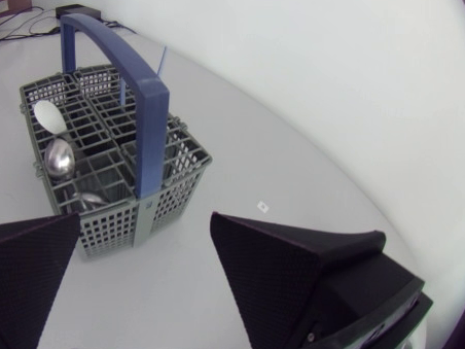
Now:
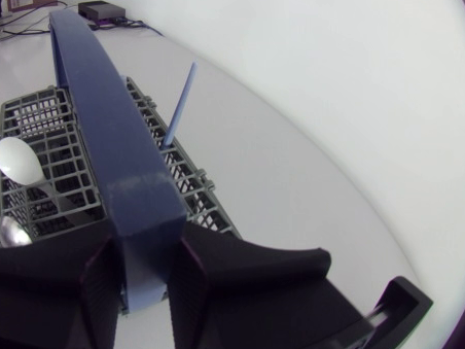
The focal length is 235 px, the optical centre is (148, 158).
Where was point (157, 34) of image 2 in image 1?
[132, 32]
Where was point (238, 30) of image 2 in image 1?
[204, 24]
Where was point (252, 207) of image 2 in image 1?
[224, 168]
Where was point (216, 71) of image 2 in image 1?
[187, 62]
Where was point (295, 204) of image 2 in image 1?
[263, 165]
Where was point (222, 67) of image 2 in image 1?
[192, 58]
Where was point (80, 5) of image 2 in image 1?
[57, 9]
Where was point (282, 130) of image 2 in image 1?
[248, 107]
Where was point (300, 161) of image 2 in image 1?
[265, 131]
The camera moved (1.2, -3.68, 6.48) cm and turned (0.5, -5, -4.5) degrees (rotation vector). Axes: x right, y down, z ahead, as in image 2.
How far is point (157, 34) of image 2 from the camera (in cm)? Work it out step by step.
Match in image 1: (132, 32)
Lens distortion: too large to triangulate
Depth ≈ 72.1 cm
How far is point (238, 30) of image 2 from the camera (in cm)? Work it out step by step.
Match in image 1: (204, 24)
Lens distortion: too large to triangulate
Depth ≈ 48.3 cm
